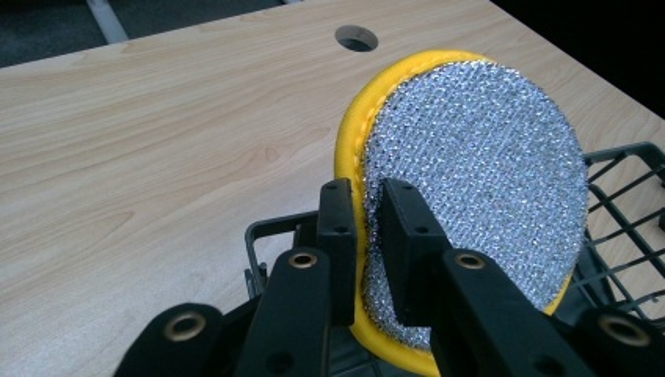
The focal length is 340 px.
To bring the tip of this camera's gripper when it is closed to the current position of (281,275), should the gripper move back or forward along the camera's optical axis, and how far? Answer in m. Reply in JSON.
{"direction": "back", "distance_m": 0.046}

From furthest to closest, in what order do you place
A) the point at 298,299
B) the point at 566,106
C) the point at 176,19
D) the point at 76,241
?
1. the point at 176,19
2. the point at 566,106
3. the point at 76,241
4. the point at 298,299

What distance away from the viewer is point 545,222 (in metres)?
0.135

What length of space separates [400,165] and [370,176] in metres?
0.011

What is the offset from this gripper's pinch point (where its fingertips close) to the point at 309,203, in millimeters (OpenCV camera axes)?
(-27, 3, 140)

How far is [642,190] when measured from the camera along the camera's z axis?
0.324 meters

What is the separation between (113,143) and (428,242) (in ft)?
0.848

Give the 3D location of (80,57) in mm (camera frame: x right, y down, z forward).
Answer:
(-218, -114, 292)

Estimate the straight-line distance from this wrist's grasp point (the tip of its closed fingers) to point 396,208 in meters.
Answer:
0.026

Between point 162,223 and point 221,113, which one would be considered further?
point 221,113

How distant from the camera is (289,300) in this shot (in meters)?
0.060

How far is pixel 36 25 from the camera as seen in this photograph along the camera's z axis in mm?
1177

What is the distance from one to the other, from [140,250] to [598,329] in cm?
22.8

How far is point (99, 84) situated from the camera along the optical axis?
279 millimetres

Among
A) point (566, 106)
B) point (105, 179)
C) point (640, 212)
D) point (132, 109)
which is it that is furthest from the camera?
point (566, 106)

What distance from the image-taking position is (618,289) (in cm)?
25.7

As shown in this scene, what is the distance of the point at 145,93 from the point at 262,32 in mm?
139

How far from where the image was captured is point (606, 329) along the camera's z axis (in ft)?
0.183

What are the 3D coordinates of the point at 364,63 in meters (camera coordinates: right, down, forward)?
(0.033, -0.131, 0.356)

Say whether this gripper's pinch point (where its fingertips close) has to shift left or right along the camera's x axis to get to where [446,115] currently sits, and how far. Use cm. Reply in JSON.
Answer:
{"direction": "right", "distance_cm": 2.9}

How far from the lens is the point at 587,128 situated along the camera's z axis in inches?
14.29

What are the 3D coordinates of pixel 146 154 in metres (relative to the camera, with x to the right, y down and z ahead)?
(-0.138, -0.025, 0.251)

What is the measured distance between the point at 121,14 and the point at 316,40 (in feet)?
4.303

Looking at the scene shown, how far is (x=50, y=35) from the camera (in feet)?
3.819

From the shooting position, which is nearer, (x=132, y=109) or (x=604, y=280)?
(x=604, y=280)

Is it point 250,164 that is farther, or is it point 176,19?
point 176,19

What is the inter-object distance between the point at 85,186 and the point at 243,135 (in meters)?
0.115
